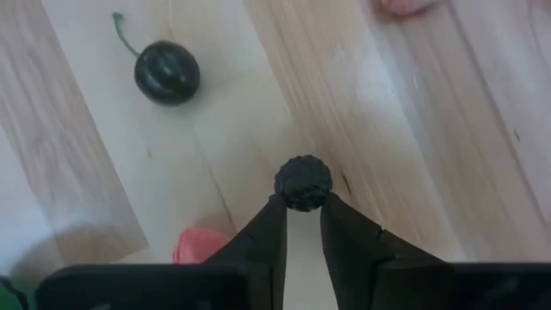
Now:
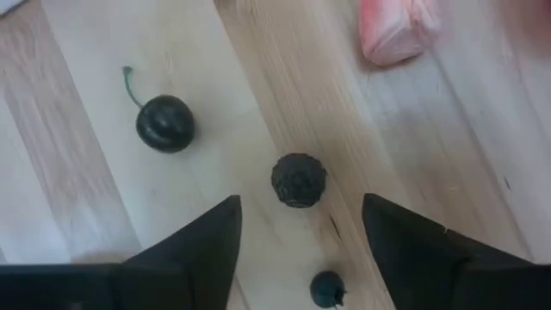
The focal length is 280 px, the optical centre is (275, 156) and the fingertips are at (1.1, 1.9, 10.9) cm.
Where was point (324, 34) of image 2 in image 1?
out of view
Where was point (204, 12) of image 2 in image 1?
out of view
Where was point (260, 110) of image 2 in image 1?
[269, 63]
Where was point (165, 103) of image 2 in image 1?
[167, 49]
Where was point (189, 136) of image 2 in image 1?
[194, 88]
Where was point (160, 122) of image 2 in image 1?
[163, 69]
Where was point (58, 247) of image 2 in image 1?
[36, 220]
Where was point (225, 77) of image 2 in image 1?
[233, 25]
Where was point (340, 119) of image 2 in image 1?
[355, 74]
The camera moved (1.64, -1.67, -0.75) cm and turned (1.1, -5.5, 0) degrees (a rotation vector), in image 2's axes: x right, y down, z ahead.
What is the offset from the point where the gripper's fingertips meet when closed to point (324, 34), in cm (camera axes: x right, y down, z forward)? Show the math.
Same point in image 1: out of view, so can't triangulate
Depth ≈ 12.1 cm
Right of the camera = (x - centre x) × depth / focal length = (324 - 275) × 12.1 / 280 = 2.1 cm
Down from the camera = (y - centre y) × depth / focal length = (34 - 156) × 12.1 / 280 = -5.3 cm
From the fingertips = (right, down, depth) - fingertips = (2.1, -5.3, 12.1) - (1.1, 1.9, 10.9) = (1.0, -7.2, 1.2) cm
Between the fingers? no
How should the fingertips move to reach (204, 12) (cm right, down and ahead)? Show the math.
Same point in image 1: out of view, so can't triangulate
Depth ≈ 13.1 cm
Right of the camera = (x - centre x) × depth / focal length = (204 - 275) × 13.1 / 280 = -3.3 cm
Down from the camera = (y - centre y) × depth / focal length = (12 - 156) × 13.1 / 280 = -6.7 cm
From the fingertips = (right, down, depth) - fingertips = (-3.3, -6.7, 13.1) - (1.1, 1.9, 10.9) = (-4.4, -8.6, 2.2) cm
Between the fingers? no
